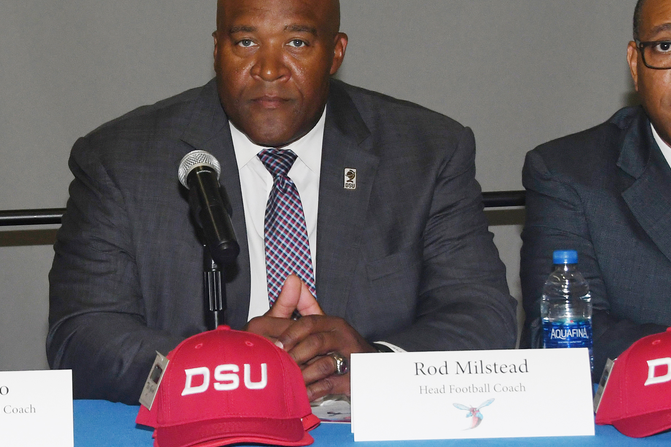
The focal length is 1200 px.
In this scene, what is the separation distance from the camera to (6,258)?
3.95 metres

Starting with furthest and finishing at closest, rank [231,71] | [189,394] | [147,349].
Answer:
[231,71] → [147,349] → [189,394]

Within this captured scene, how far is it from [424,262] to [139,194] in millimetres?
626

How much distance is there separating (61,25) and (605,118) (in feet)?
6.01

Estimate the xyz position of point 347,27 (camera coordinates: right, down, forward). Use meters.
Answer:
(0.04, -0.65, 4.01)

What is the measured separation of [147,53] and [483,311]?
187 cm

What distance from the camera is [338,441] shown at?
5.30 feet

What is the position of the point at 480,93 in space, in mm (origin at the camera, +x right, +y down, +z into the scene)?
(479, -432, 4065)

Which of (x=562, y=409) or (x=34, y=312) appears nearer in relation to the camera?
(x=562, y=409)

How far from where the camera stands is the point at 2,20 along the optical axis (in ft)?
12.5

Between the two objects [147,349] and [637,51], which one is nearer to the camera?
[147,349]

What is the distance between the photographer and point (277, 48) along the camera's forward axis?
8.22 ft

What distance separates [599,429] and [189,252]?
3.55 ft

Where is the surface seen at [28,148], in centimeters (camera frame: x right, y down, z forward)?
(-101, -25, 385)

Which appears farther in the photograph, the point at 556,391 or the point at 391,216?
the point at 391,216

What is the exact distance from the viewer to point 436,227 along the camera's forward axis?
2.60m

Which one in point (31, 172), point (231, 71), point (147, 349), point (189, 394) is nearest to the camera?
point (189, 394)

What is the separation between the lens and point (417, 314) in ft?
8.33

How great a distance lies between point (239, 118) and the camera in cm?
256

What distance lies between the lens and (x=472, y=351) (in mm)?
1666

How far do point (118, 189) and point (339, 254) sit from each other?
49 centimetres

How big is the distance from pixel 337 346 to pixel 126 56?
2123 mm

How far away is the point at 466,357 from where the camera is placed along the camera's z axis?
1646mm
